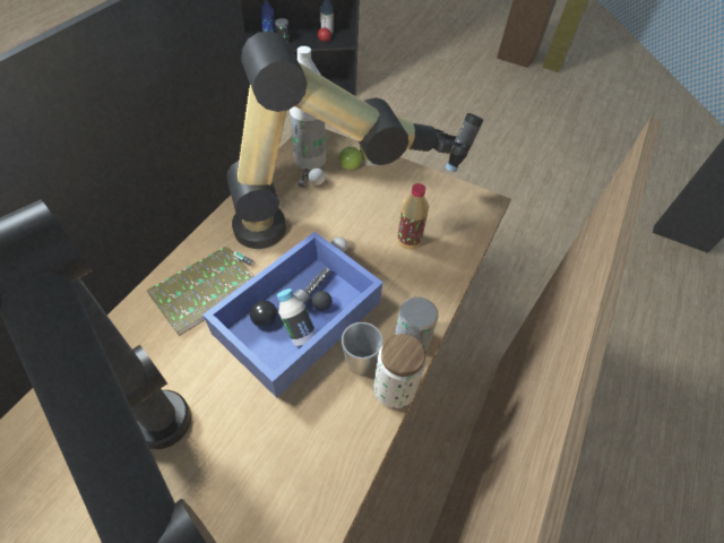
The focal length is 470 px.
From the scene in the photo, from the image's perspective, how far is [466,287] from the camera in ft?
3.511

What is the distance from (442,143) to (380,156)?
163 millimetres

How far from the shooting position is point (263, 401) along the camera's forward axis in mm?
892

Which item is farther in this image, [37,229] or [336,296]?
[336,296]

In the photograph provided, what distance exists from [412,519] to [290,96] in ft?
4.241

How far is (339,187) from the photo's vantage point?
1248 mm

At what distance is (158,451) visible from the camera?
82.9 cm

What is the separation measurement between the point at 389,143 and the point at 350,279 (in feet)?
0.994

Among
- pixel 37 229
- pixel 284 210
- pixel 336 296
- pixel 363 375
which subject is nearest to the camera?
pixel 37 229

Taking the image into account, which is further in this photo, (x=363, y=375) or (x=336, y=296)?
(x=336, y=296)

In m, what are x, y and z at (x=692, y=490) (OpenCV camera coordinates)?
(1.097, 0.726, 1.569)

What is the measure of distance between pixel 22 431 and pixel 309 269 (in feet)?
2.003

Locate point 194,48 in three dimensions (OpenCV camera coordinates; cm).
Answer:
(-41.1, -54.6, 115.8)

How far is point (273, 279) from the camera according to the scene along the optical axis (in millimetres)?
1010

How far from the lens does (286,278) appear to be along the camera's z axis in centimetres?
105.1

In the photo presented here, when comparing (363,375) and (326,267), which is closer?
(363,375)

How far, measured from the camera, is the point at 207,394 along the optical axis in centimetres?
89.5

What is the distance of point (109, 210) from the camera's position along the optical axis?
1127mm

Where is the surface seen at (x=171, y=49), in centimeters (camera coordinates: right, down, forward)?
(-44.2, -51.5, 109.8)

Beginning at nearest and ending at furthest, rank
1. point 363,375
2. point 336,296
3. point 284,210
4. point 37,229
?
point 37,229, point 363,375, point 336,296, point 284,210

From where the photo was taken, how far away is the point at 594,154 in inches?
102.60

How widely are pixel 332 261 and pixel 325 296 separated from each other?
0.101 meters

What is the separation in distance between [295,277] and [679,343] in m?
1.680
